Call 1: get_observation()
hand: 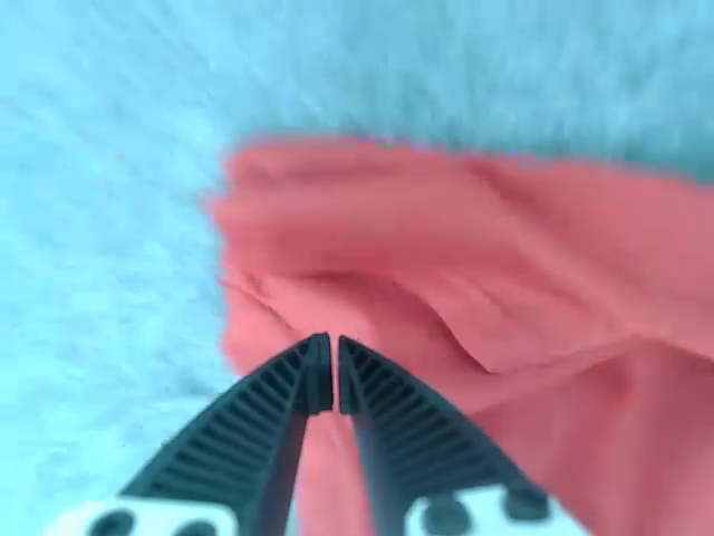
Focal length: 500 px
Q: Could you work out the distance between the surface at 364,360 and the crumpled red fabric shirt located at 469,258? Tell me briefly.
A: Roughly 5.2 cm in a straight line.
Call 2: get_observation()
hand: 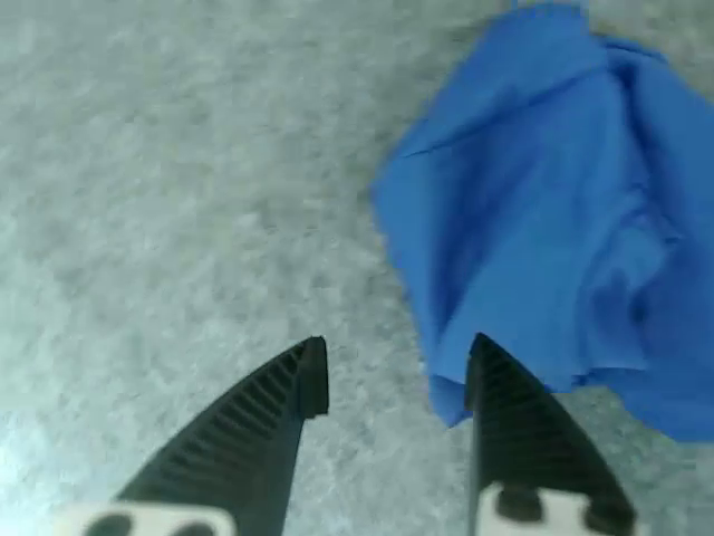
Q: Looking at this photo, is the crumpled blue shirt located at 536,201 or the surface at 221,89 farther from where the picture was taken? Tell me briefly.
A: It would be the surface at 221,89.
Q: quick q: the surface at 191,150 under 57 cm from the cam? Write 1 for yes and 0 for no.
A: 1
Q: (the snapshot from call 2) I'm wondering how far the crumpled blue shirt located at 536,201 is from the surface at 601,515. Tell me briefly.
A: Estimated: 13.7 cm.
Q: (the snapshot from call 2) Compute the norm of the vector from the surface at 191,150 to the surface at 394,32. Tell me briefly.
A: About 11.8 cm.
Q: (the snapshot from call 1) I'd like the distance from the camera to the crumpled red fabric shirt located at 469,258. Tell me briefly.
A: Close to 15.5 cm.
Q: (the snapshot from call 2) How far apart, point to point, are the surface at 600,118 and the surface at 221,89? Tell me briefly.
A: Around 18.0 cm, point to point.
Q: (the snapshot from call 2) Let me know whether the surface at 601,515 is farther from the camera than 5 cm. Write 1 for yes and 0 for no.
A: 1
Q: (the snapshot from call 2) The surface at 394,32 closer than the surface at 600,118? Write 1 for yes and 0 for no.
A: 0
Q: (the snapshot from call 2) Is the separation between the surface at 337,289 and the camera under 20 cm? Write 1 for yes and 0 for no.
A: 0
